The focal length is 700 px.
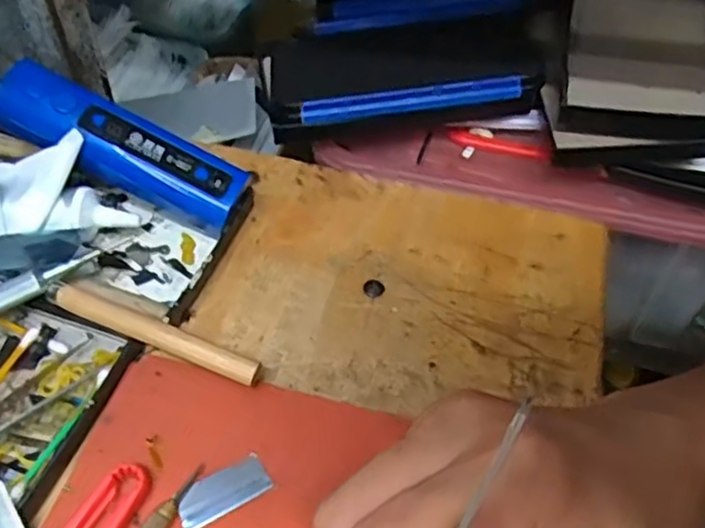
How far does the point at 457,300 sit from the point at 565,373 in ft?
0.21

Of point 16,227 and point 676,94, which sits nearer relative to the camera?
point 16,227

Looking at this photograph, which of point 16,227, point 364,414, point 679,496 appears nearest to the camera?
point 679,496

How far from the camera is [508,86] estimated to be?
433 millimetres

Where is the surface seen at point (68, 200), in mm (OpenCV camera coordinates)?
(-141, -32, 347)

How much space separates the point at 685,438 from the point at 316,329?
0.571 feet

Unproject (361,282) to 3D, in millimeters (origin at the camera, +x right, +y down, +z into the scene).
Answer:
(5, 10, 364)

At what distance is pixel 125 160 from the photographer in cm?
35.1

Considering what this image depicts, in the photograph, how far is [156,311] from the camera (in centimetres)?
33.3

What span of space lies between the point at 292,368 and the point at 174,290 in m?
0.08

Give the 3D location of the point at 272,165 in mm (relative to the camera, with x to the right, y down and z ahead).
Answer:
(-47, -58, 416)

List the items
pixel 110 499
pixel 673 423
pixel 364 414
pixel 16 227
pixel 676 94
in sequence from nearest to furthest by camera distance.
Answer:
pixel 673 423, pixel 110 499, pixel 364 414, pixel 16 227, pixel 676 94

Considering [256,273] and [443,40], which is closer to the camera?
[256,273]

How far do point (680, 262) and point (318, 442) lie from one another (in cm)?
31.7

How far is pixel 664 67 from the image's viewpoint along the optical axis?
0.46m

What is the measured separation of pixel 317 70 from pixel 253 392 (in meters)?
0.27

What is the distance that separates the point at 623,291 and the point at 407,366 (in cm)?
26.2

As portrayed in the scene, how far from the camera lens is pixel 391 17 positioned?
0.49m

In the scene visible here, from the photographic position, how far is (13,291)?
0.31 m

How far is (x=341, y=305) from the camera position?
0.36 m

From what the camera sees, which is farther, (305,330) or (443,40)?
(443,40)

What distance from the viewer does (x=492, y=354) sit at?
1.113 ft

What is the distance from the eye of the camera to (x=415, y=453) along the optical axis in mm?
202
